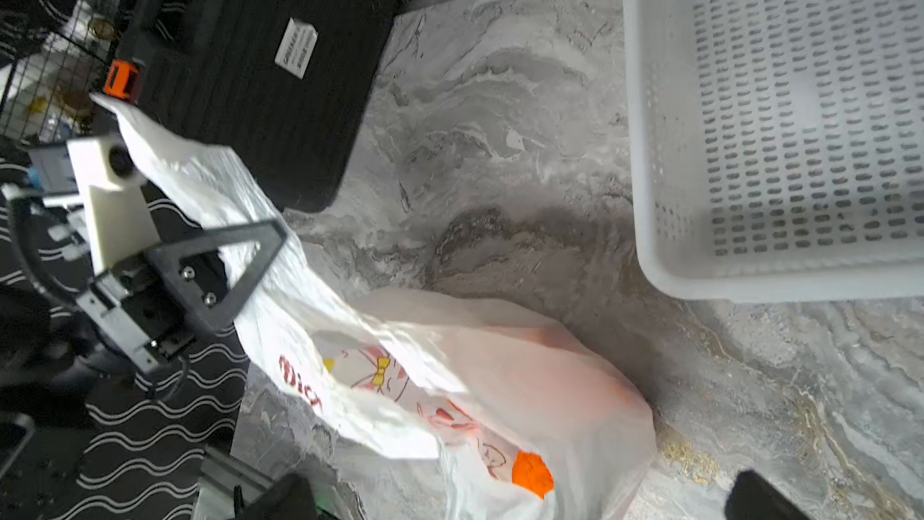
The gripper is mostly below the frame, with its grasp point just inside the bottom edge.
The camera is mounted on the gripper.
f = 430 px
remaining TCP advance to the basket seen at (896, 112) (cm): 31
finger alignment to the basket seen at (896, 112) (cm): 31 right / 3 up
